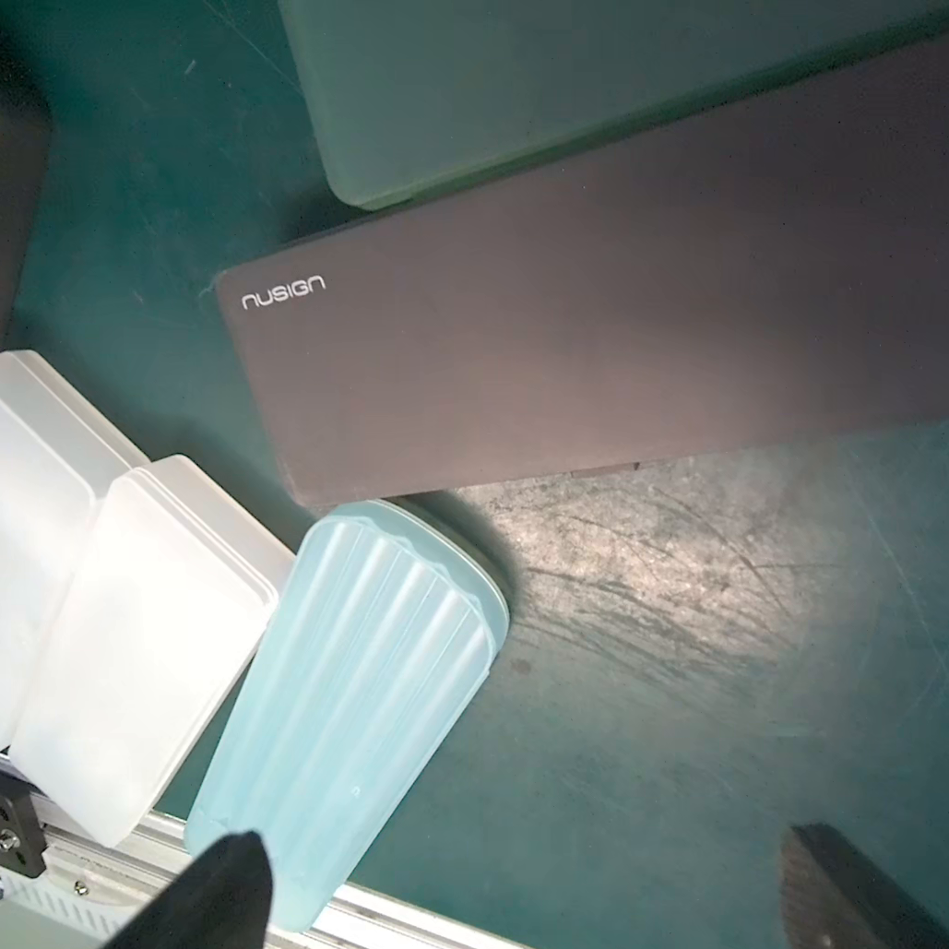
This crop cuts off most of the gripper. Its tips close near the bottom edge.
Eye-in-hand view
Query: The pale blue ribbed case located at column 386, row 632, left of the hand or right of it?
Options: left | right
Result: left
Query: By how much should the gripper move forward to bring its tips level with the pale blue ribbed case?
Options: 23 cm | 5 cm | 11 cm
Result: 11 cm
